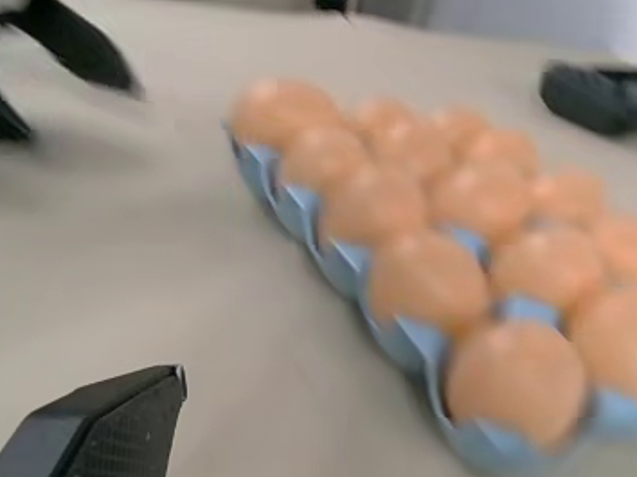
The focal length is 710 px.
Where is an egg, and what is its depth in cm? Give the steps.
Position in the image: (515, 377)
Opposite edges: (452, 358), (584, 400)
Apparent size = √((584 - 452)² + (400 - 358)²) = 139 px
True size ≈ 4.1 cm
Distance from the camera = focal length · true size / apparent size = 710 · 4.1 / 139 = 20.9 cm
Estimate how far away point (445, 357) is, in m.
0.222
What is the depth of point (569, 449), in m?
0.211
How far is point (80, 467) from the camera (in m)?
0.068
